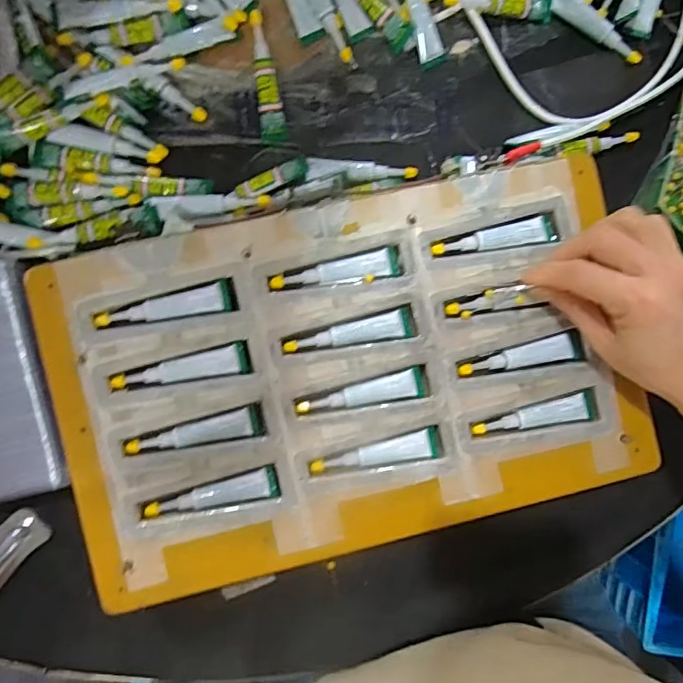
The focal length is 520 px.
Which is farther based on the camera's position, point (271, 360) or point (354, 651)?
point (354, 651)

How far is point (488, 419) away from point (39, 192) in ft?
1.125

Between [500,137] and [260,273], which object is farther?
[500,137]

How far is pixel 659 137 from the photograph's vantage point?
0.391 m

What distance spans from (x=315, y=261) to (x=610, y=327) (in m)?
0.188

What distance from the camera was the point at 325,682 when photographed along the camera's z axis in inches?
13.73

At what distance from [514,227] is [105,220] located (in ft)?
0.918

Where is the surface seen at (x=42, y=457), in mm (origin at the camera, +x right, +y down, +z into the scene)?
(-198, 77, 345)

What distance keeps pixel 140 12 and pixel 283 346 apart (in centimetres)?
24.8

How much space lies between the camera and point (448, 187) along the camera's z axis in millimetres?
353

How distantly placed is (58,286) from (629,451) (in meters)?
0.399

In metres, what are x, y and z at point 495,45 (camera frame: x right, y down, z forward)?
(0.114, -0.219, 0.384)

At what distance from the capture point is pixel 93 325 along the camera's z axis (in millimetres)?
335

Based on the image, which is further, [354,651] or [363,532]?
[354,651]

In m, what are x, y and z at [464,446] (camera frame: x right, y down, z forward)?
(0.083, 0.071, 0.350)

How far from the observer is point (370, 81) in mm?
388

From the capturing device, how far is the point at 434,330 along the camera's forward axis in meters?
0.349

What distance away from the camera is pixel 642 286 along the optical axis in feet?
0.948

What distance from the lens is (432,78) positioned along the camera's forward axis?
1.287ft

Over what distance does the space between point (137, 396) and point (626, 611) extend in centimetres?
64.0

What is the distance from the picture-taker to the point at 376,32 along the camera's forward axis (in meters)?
0.380
